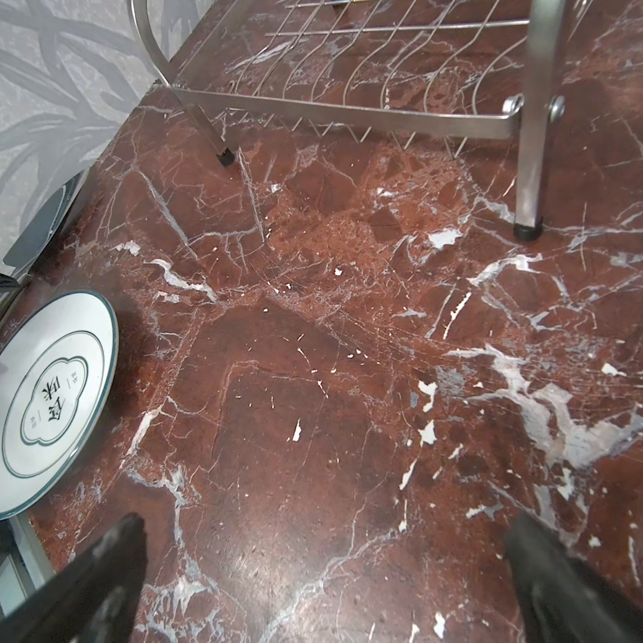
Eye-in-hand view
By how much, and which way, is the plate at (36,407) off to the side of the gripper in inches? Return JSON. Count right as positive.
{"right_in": -10.8}
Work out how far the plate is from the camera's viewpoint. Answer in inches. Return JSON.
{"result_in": 13.9}
